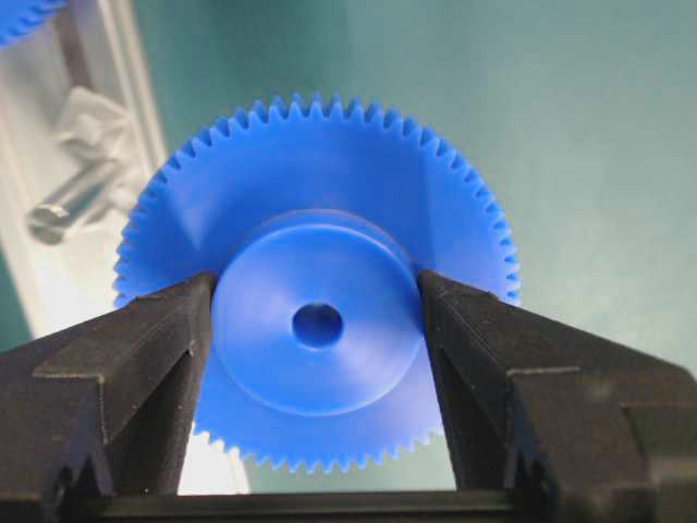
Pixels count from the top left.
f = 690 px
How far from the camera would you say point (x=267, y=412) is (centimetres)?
16.8 centimeters.
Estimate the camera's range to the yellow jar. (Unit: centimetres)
I can't tell, because I don't see any yellow jar.
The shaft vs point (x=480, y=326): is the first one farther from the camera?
Yes.
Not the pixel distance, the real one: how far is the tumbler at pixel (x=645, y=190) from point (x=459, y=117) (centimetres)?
There isn't a tumbler in this view.
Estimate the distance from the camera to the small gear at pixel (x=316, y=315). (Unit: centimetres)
16.3 centimeters.
